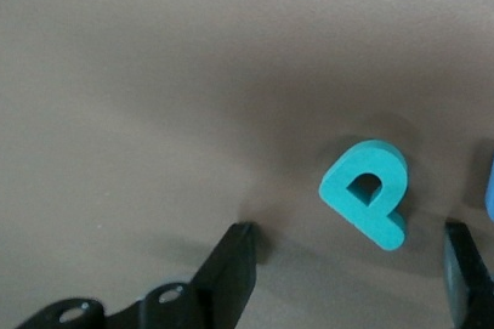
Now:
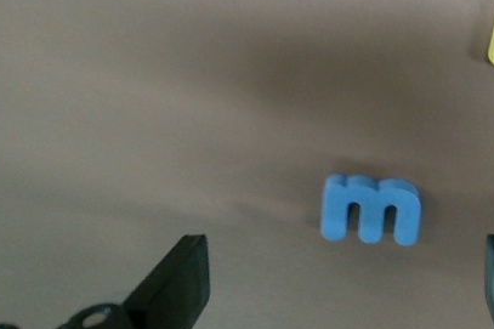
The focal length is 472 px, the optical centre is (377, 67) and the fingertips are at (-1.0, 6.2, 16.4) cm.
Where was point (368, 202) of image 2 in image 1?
out of view
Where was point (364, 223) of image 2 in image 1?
out of view
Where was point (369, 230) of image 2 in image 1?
out of view
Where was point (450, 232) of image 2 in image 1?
out of view
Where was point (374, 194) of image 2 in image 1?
out of view
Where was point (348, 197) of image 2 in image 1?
out of view
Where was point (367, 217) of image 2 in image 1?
out of view
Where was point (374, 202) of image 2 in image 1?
out of view
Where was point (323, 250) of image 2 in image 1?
[489, 234]
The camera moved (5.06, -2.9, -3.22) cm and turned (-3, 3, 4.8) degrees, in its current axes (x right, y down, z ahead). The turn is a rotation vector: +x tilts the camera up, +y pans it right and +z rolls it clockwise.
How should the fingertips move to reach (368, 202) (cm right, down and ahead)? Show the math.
Same point in image 1: out of view, so can't triangulate
Depth by eye ≈ 17.5 cm
Right of the camera = (x - centre x) × depth / focal length = (368 - 377) × 17.5 / 472 = -0.3 cm
Down from the camera = (y - centre y) × depth / focal length = (202 - 67) × 17.5 / 472 = 5.0 cm
From the fingertips = (right, down, depth) - fingertips = (-0.3, 5.0, 17.5) - (-1.0, 6.2, 16.4) = (0.7, -1.2, 1.1) cm
Between the fingers? maybe
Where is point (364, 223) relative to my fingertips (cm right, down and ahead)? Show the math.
Same point in image 1: out of view, so can't triangulate
Depth by eye ≈ 17.8 cm
Right of the camera = (x - centre x) × depth / focal length = (364 - 377) × 17.8 / 472 = -0.5 cm
Down from the camera = (y - centre y) × depth / focal length = (223 - 67) × 17.8 / 472 = 5.9 cm
From the fingertips = (right, down, depth) - fingertips = (-0.5, 5.9, 17.8) - (-1.0, 6.2, 16.4) = (0.5, -0.3, 1.4) cm
Between the fingers? maybe
